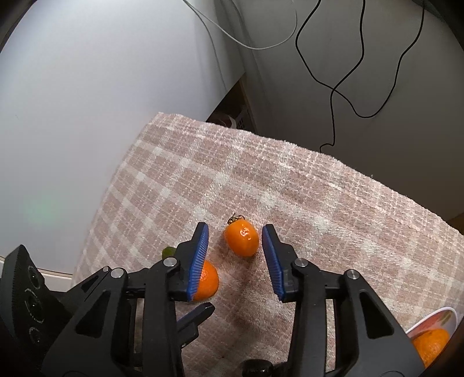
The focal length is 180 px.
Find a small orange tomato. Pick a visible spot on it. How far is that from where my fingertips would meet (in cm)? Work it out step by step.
Where the fingertips would meet: pixel (234, 232), depth ≈ 12.9 cm
Small orange tomato: pixel (240, 235), depth ≈ 12.6 cm
Forward = object depth − fingertip depth = 12.6 − 12.9 = -0.3 cm
Right of the fingertips ≈ 0.4 cm
Down from the fingertips ≈ 0.1 cm
Total distance = √(forward² + right² + down²) = √((-0.3)² + 0.4² + 0.1²) = 0.5 cm
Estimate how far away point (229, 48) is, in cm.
33.7
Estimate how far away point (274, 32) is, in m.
0.264
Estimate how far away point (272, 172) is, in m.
0.155
